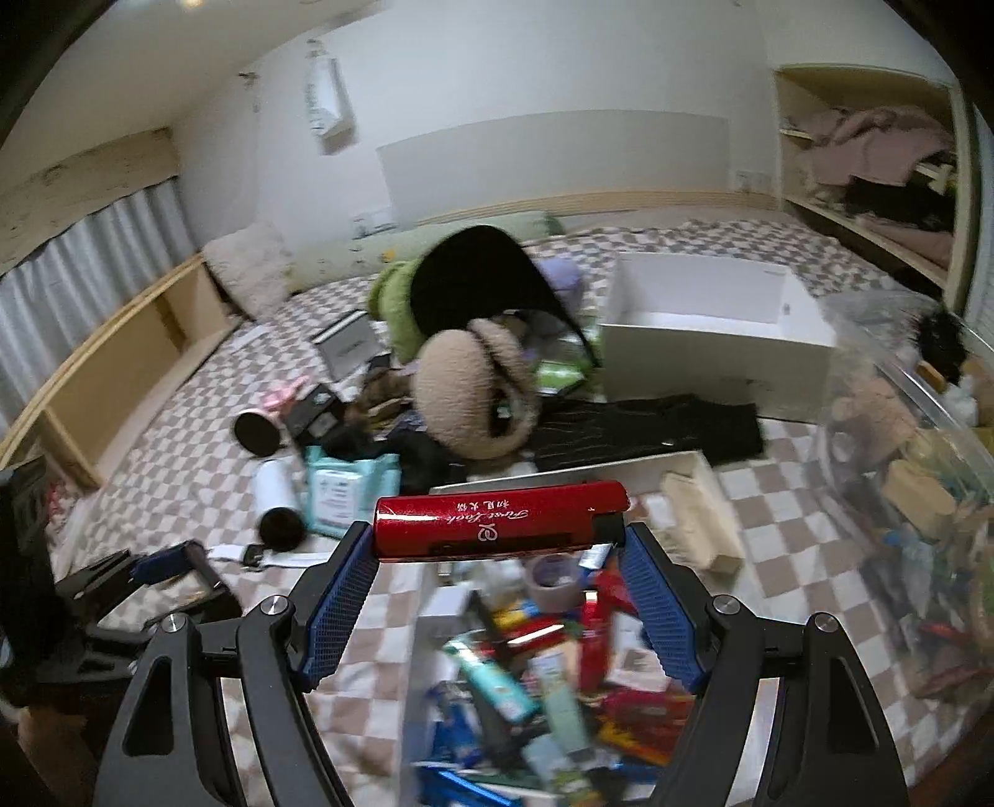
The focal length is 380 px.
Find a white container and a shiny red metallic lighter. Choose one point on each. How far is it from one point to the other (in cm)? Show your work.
White container: at (722, 348), depth ≈ 37.0 cm
Shiny red metallic lighter: at (533, 519), depth ≈ 11.0 cm
Gap across the image ≈ 26.4 cm
Depth gap = 37.0 − 11.0 = 26.0 cm
Total distance = √(gap across the image² + depth gap²) = √(26.4² + 26.0²) = 37.1 cm
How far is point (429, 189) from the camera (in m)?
1.069
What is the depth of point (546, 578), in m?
0.290
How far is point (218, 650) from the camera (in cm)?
5.4
